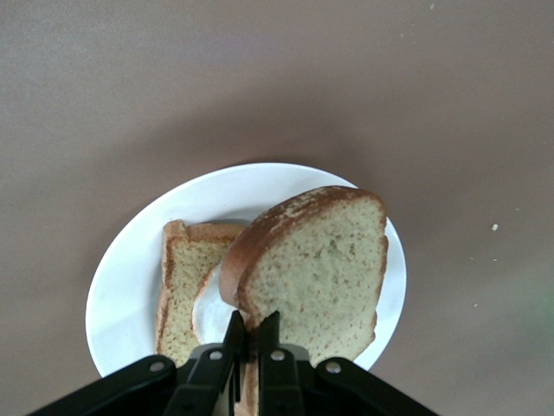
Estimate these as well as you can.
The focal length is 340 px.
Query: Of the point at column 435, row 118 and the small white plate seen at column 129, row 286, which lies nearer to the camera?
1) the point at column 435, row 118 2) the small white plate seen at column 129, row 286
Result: 2)
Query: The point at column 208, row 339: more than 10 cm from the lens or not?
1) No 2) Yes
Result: 2)
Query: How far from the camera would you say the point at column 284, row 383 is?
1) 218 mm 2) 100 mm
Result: 2)
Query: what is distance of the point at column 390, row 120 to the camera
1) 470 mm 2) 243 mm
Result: 2)
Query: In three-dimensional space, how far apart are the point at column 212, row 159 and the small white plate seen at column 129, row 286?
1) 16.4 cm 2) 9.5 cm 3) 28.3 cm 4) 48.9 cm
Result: 2)
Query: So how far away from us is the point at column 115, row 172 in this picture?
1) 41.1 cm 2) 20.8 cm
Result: 2)
